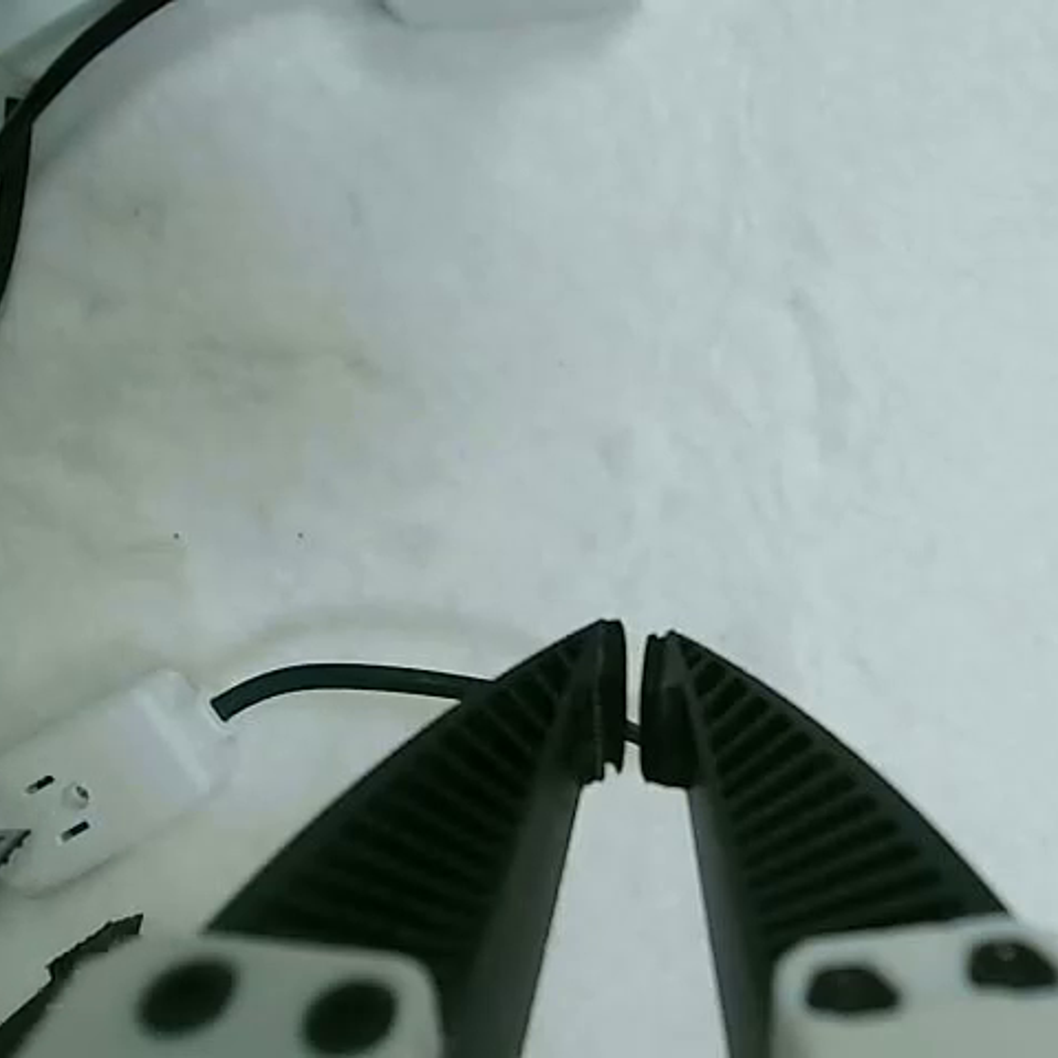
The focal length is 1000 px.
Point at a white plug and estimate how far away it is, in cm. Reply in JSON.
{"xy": [95, 783], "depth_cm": 22.6}
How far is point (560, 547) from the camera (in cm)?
21.4
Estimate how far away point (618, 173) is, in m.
0.20
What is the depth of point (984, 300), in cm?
20.2
